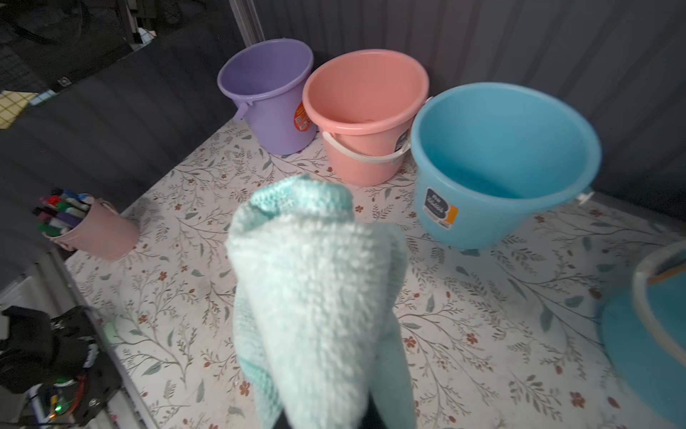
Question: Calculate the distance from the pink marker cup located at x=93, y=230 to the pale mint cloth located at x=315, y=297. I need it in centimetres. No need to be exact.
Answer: 62

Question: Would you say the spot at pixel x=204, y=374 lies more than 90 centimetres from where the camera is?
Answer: No

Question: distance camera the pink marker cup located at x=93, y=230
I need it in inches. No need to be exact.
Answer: 18

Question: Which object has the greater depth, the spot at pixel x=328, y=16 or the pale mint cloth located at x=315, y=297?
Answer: spot at pixel x=328, y=16

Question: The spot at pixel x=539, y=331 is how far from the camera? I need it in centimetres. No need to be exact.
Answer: 36

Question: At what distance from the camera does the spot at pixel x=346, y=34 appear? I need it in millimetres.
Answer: 574

